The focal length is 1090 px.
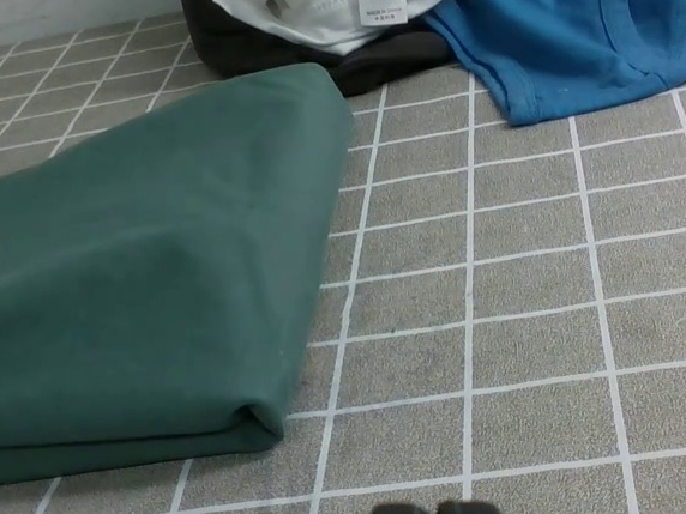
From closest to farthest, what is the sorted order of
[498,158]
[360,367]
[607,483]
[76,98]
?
[607,483], [360,367], [498,158], [76,98]

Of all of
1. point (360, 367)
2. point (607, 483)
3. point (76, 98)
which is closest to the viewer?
point (607, 483)

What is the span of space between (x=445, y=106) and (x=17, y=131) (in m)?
0.290

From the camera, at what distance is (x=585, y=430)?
1.119 ft

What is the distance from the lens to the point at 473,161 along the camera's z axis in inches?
19.88

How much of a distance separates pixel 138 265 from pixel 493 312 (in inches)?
5.17

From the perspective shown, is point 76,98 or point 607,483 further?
point 76,98

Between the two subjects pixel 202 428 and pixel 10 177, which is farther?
pixel 10 177

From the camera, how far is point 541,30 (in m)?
0.563

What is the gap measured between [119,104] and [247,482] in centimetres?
38.0

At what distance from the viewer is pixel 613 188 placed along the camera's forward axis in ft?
1.475

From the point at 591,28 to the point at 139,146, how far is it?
23.6 cm

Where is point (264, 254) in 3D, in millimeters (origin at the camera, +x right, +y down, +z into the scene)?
(-30, -1, 412)

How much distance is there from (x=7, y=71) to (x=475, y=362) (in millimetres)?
527

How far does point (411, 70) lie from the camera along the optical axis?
0.607 meters

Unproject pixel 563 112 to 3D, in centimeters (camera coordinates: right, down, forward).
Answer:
(10.6, -7.0, 52.0)

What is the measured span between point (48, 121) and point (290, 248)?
324 mm

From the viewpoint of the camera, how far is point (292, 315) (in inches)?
15.82

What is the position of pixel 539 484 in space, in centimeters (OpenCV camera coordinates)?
(6.0, 7.0, 32.9)

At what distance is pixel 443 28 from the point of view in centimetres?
60.3

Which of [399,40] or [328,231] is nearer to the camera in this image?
[328,231]

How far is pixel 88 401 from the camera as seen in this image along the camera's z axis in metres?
0.378

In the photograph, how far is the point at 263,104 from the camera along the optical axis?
503mm
